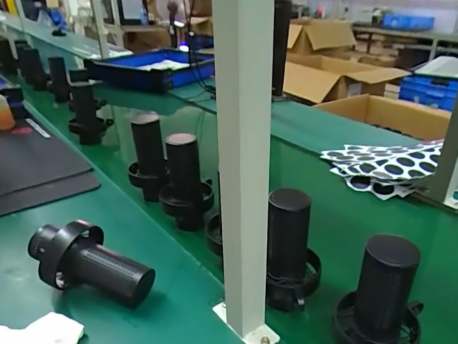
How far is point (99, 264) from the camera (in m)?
0.485
